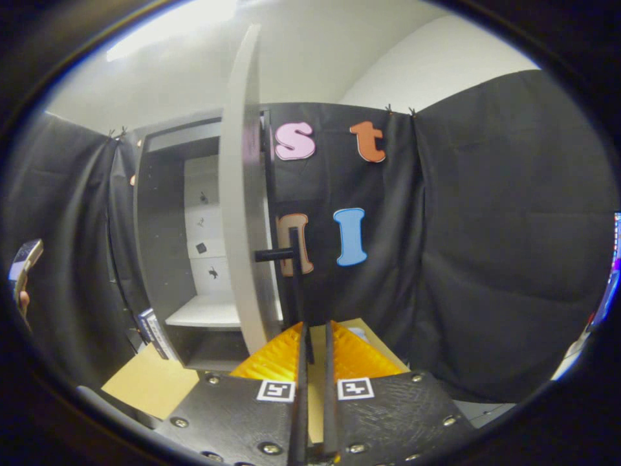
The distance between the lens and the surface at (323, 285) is 101.7 centimeters.
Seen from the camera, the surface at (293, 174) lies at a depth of 95.2 centimeters.
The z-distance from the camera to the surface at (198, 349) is 55.2 centimeters.
